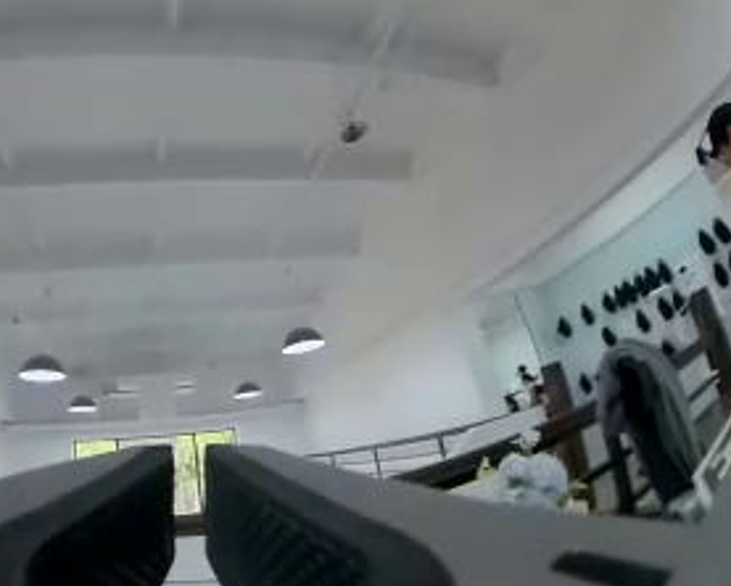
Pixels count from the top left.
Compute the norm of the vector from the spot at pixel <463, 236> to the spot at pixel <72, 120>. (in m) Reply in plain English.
The 3D distance between the spot at pixel <463, 236> and the spot at pixel <72, 120> comes to 3.88 m.
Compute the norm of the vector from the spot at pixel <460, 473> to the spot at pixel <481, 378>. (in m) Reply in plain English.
The 3D distance between the spot at pixel <460, 473> and the spot at pixel <481, 378> comes to 3.84 m.
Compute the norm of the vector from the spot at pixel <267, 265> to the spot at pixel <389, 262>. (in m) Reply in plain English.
The 3D distance between the spot at pixel <267, 265> and the spot at pixel <389, 262> comes to 1.56 m.
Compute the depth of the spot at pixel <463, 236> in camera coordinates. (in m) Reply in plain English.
The spot at pixel <463, 236> lies at roughly 4.39 m from the camera.
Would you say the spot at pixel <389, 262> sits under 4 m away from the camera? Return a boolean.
False
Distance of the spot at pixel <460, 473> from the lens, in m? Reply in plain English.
The distance from the camera to the spot at pixel <460, 473> comes out to 1.13 m.
